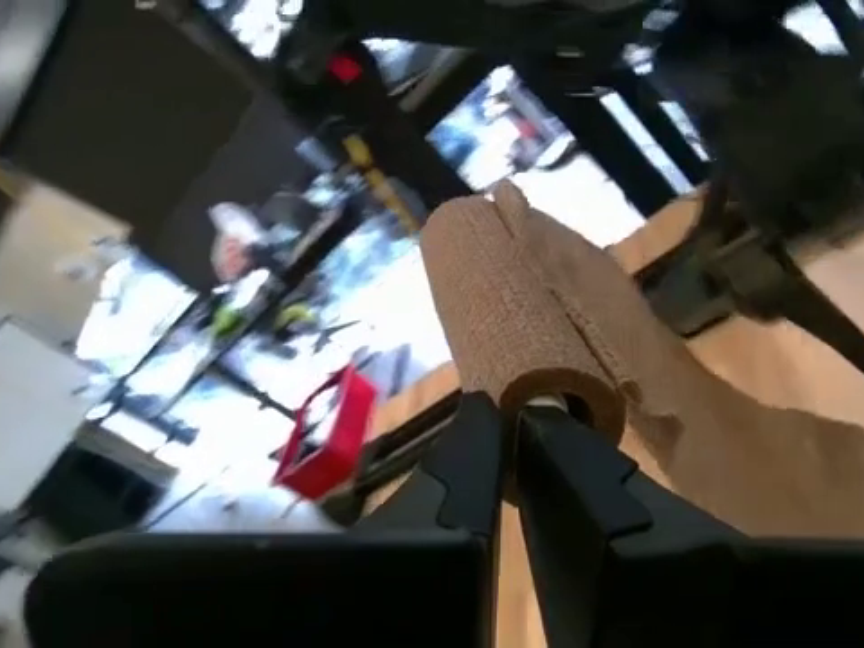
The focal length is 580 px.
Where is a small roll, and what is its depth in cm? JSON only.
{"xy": [522, 357], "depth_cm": 10.6}
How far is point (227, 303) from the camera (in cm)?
266.2
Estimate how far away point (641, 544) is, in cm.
5.6
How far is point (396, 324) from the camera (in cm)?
347.8
